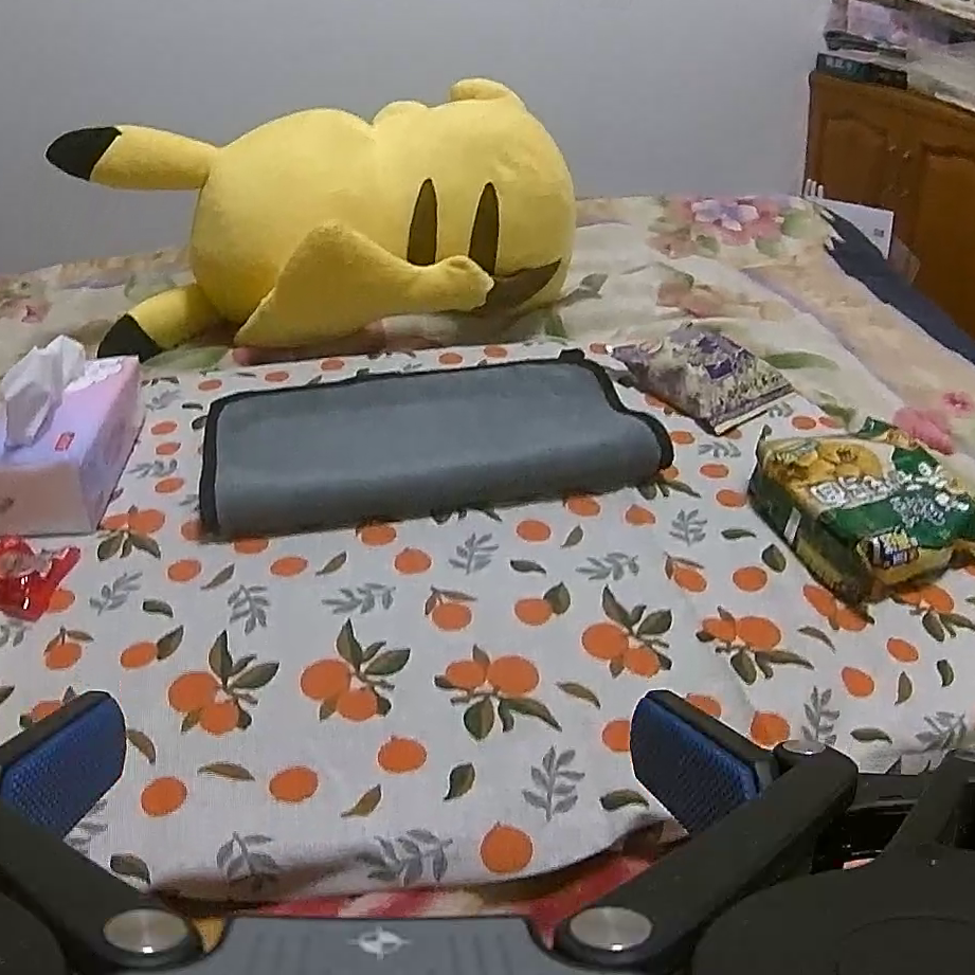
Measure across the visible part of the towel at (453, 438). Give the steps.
True size ~ 29.9 cm
Edges: (202, 469), (650, 414)
Size in pixels = sqrt((650 - 202)**2 + (469 - 414)**2) = 451 px
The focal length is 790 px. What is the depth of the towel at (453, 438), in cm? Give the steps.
Depth = focal length * true size / size in pixels = 790 * 29.9 / 451 = 52.4 cm
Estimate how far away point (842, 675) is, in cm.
34.4
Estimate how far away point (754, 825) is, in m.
0.076
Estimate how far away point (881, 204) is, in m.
1.458
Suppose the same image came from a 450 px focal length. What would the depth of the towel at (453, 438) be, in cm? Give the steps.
Depth = focal length * true size / size in pixels = 450 * 29.9 / 451 = 29.8 cm
